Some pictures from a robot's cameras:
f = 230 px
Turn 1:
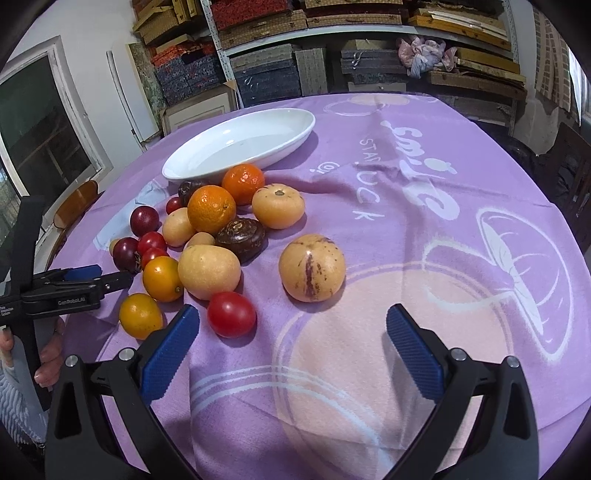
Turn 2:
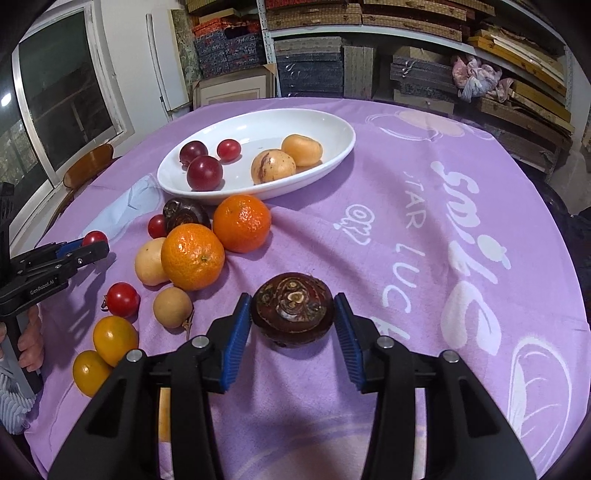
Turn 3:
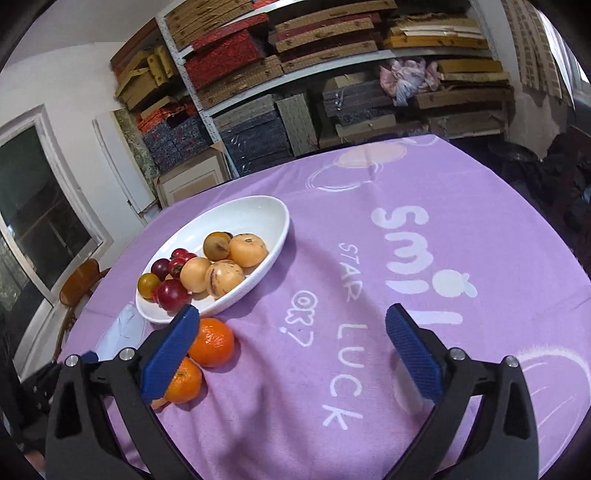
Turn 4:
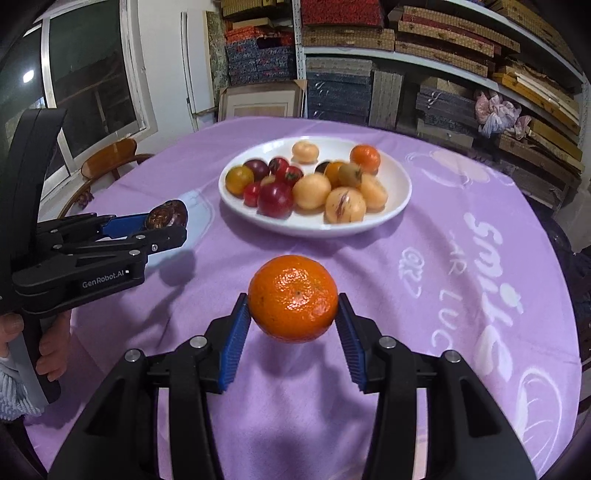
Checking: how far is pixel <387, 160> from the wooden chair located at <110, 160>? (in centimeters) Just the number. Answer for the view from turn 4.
109.2
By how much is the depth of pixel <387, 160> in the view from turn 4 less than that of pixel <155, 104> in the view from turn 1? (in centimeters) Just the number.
94.1
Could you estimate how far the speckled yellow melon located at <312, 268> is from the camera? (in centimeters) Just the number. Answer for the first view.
13.3
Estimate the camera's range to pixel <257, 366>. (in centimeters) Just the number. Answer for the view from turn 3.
17.2
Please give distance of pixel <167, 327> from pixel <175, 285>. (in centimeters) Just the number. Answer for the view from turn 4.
4.9
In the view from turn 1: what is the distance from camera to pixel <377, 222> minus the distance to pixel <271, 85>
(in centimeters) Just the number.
-98.6
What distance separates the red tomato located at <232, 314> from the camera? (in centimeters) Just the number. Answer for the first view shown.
13.0
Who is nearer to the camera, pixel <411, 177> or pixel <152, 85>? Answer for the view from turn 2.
pixel <411, 177>
